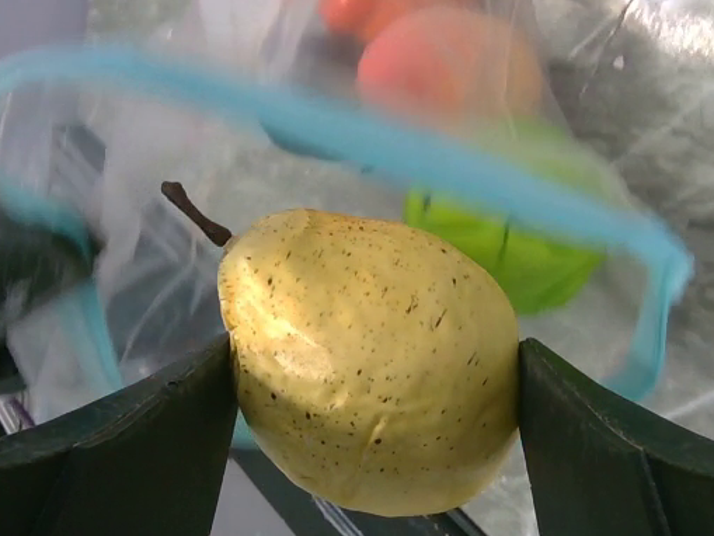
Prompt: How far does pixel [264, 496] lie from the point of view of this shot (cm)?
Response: 46.0 centimetres

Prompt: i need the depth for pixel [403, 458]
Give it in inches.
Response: 4.6 inches

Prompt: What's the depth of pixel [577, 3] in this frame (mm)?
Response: 244 millimetres

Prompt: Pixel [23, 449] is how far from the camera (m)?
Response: 0.075 metres

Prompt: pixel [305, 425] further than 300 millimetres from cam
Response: No

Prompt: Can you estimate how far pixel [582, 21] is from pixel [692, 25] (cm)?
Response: 4.7 centimetres

